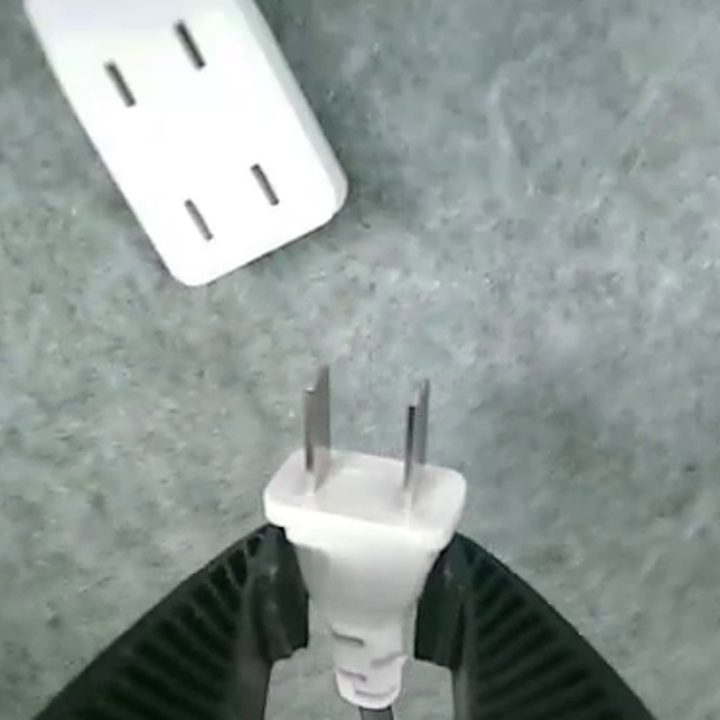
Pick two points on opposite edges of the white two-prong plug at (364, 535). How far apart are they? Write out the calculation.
Real span ≈ 2.3 cm
Opposite edges: (265, 501), (433, 559)
Span in the image = sqrt((433 - 265)^2 + (559 - 501)^2) = 178 px
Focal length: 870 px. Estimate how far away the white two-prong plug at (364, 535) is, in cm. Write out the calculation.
Distance = focal length * real span / span in the image = 870 * 2.3 / 178 = 11.2 cm
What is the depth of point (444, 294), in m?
0.163
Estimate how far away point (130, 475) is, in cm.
17.7
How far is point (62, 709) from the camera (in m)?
0.088
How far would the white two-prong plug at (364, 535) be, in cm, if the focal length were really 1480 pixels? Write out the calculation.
Distance = focal length * real span / span in the image = 1480 * 2.3 / 178 = 19.1 cm
